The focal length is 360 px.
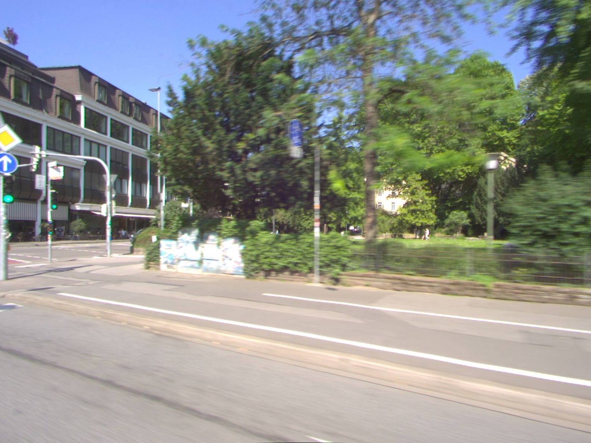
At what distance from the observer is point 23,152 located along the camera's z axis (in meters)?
31.8

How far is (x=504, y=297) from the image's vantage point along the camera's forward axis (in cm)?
729

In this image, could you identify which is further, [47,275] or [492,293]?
[47,275]

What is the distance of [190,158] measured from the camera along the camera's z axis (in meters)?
9.82

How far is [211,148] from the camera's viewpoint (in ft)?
32.2

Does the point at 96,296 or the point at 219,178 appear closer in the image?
the point at 96,296

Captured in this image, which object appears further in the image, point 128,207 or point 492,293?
point 128,207

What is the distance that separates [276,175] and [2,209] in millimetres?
32253

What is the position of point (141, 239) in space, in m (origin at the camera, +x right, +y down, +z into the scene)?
(-9.54, 1.08, 22.50)

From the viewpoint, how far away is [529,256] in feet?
26.3

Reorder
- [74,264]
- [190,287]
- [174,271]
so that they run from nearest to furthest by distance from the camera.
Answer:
[190,287] < [174,271] < [74,264]

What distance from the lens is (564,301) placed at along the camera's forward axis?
676 centimetres

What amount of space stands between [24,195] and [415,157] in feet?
120

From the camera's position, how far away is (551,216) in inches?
282

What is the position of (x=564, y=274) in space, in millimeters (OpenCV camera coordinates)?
(5435, 1036, 7235)

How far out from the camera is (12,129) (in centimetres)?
1112

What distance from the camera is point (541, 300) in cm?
696

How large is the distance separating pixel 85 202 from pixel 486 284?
42.4 meters

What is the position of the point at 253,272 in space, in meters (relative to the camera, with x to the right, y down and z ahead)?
(-1.21, 1.44, 10.61)

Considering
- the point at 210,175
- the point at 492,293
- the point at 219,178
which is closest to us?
the point at 492,293

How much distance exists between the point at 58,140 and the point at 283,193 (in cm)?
3865

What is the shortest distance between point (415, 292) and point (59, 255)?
752 inches

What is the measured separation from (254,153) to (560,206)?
7828 mm
